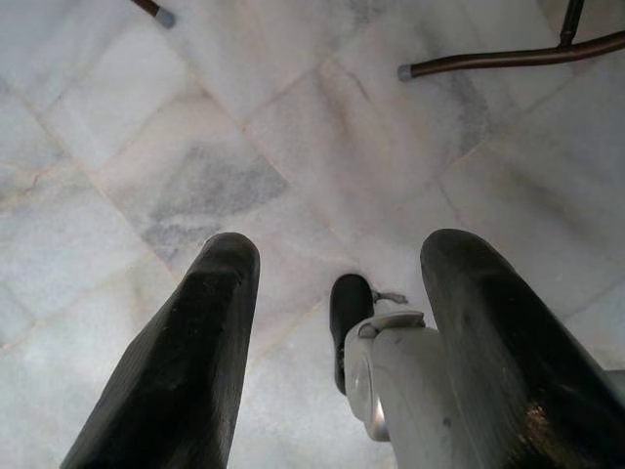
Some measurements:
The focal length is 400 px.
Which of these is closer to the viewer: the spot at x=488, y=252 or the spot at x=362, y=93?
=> The spot at x=488, y=252.
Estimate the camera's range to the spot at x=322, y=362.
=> 65.9 cm.
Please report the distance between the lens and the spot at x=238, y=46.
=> 68.9 cm.
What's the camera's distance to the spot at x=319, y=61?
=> 68.5 cm.
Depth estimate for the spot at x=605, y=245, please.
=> 66.3 cm.
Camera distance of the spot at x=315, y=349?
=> 66.0 cm.
